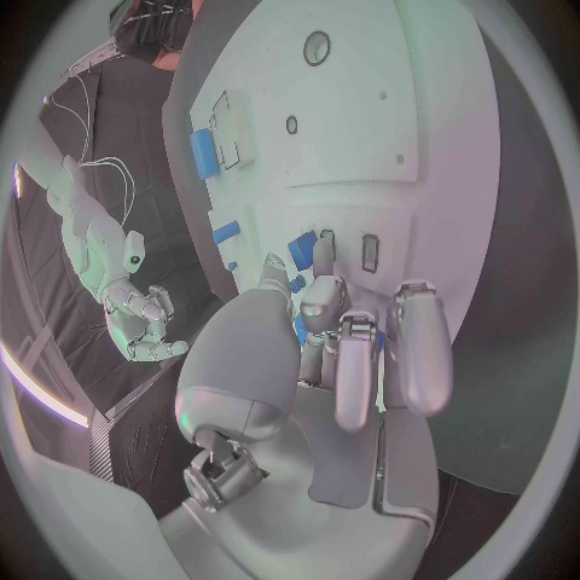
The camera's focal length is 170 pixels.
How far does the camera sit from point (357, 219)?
Somewhere near 4 inches.

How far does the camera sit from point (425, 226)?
Somewhere near 3 inches.

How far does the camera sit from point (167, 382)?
Somewhere near 34 inches.

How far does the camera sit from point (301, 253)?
Somewhere near 5 inches.

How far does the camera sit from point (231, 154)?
Somewhere near 6 inches.

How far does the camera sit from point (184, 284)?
Somewhere near 41 inches.

